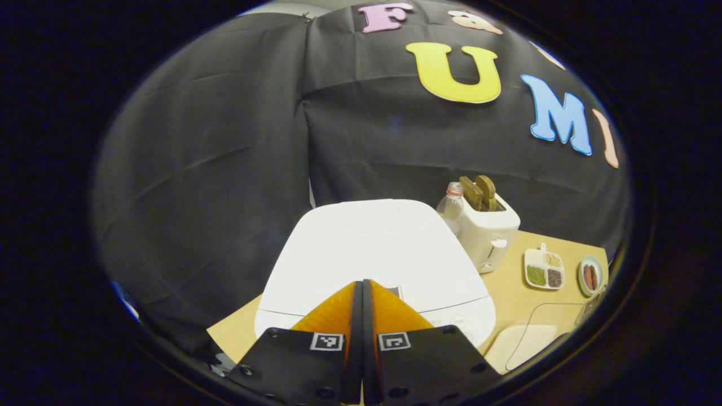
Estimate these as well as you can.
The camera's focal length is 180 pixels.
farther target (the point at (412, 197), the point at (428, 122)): The point at (412, 197)
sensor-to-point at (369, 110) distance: 63.2 cm
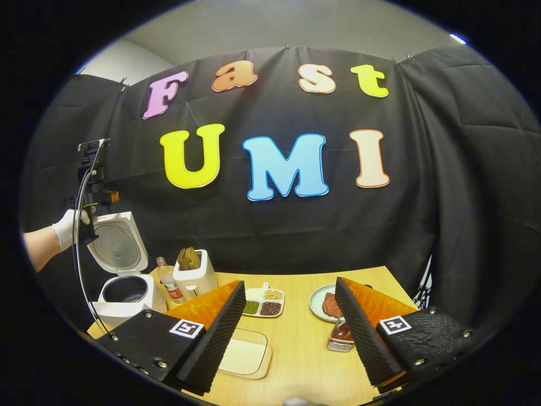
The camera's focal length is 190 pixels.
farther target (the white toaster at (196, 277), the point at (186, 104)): The point at (186, 104)
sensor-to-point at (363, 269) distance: 64.8 cm
